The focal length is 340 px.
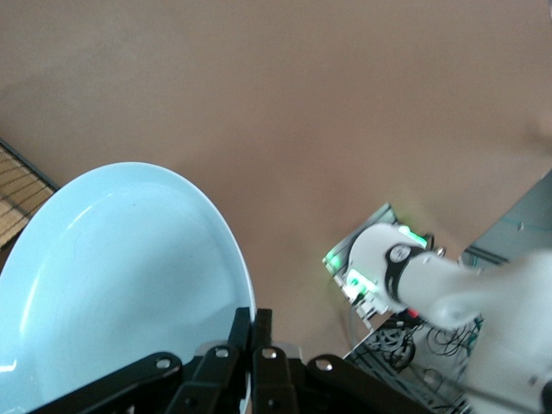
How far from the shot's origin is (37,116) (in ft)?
1.534

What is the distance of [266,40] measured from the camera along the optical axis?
0.557 meters

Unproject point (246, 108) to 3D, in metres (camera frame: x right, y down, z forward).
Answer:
(-0.055, -0.172, 0.573)

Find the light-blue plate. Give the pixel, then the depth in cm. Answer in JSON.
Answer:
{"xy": [122, 285], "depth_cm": 19.6}

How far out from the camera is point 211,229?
0.191 m

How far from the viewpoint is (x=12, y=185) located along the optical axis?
428 mm

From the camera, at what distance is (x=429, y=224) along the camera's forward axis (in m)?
0.803

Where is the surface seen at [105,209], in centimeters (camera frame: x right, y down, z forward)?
(-10.5, 0.0, 20.1)

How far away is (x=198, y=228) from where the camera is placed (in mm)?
194

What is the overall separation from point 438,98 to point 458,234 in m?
0.350

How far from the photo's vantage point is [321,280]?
2.371ft

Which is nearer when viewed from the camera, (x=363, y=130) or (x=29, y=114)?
(x=29, y=114)

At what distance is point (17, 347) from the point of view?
0.623 feet

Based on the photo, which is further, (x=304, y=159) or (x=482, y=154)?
(x=482, y=154)

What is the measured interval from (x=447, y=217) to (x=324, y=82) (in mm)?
466

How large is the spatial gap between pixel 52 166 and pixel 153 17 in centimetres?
26.7

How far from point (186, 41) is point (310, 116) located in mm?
245

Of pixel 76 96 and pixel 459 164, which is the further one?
pixel 459 164
